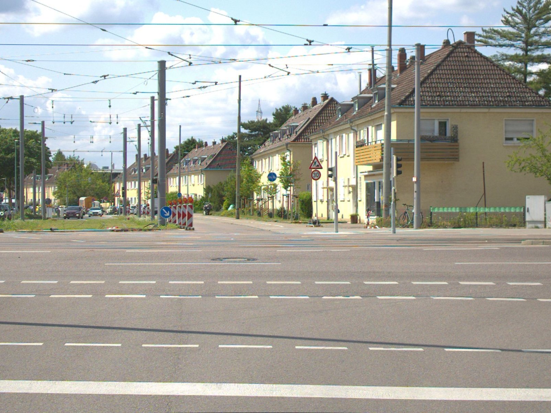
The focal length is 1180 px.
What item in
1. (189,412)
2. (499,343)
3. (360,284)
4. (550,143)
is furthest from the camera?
(550,143)

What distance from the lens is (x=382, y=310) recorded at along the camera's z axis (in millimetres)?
14109

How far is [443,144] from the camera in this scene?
204 feet

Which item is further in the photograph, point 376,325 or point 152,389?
point 376,325

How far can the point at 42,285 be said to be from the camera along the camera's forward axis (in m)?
16.6

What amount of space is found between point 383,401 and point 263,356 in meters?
2.10

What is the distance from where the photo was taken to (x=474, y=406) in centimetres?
851

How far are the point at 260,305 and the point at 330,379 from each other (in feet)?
16.8

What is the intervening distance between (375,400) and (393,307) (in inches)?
235

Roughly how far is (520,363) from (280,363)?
2.14 m

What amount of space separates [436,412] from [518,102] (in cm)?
5728

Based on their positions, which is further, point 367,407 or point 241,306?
point 241,306

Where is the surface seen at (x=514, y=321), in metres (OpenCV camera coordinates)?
(2.71, 1.30, 13.43)

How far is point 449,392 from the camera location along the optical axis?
30.0ft

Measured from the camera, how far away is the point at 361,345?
11.4 meters

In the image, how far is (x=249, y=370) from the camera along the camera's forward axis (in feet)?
32.4

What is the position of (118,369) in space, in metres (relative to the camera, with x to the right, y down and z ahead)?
(-1.28, 1.32, 9.60)

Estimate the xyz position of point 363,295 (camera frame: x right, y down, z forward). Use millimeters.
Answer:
(1165, 1173, 15633)

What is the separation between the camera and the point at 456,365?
10300 mm

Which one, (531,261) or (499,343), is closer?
(499,343)

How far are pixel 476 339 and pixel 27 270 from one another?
9.05 meters

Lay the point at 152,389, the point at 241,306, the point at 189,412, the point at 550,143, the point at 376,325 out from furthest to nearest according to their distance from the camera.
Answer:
the point at 550,143 → the point at 241,306 → the point at 376,325 → the point at 152,389 → the point at 189,412

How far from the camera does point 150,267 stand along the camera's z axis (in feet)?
64.4
